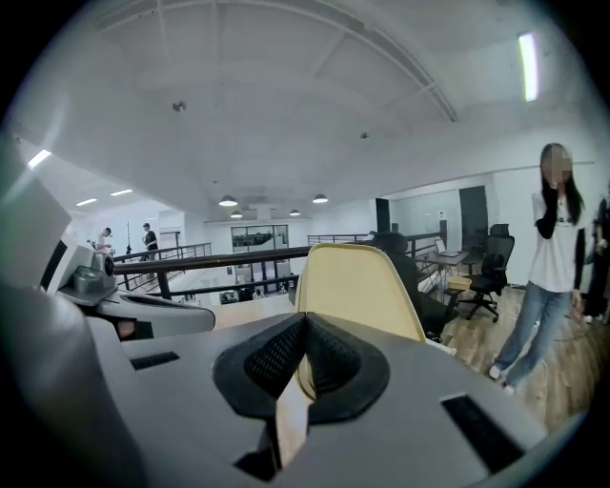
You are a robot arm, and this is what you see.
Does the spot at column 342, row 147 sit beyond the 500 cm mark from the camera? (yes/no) no
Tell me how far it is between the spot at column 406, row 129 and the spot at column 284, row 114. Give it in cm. 289.5 cm
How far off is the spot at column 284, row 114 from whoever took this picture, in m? 2.393 m
